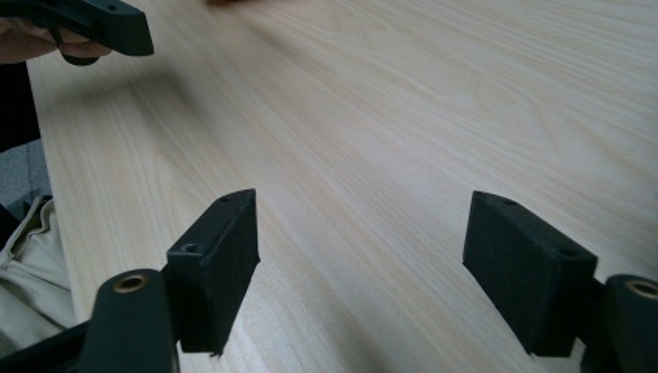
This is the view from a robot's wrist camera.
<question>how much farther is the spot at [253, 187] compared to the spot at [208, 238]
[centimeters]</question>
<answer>11.9 centimetres</answer>
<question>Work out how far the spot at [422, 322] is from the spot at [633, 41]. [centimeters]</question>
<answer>21.0 centimetres</answer>
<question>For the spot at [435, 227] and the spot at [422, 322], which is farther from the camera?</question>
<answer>The spot at [435, 227]</answer>
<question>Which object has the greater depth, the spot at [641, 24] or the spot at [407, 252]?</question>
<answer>The spot at [641, 24]</answer>
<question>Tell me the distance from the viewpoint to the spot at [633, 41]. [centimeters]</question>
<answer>19.8 centimetres</answer>
